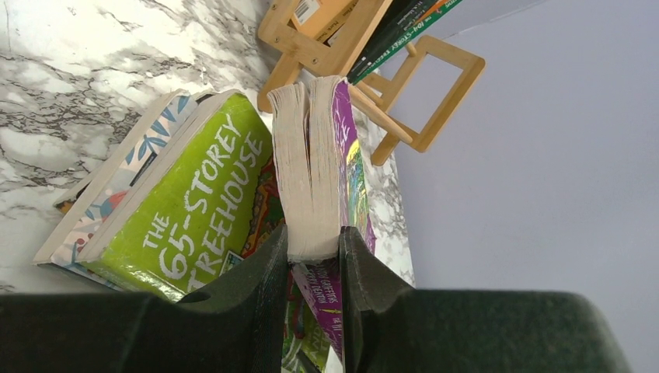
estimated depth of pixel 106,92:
24.9 cm.
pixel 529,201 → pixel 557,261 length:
13.5 cm.
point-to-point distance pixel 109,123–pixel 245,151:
11.1 cm.
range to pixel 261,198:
23.7 cm.
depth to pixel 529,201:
73.4 cm.
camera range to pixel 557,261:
70.0 cm.
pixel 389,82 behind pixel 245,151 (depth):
47.5 cm.
